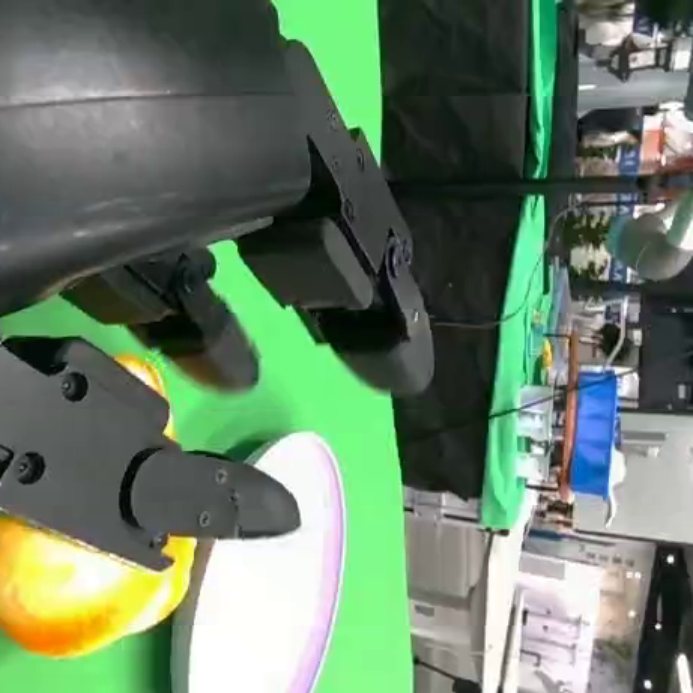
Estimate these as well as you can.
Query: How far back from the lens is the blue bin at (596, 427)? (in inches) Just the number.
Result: 45.4
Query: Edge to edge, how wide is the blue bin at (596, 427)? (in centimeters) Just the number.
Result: 7.1
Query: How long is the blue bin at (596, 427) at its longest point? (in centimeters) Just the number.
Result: 24.5
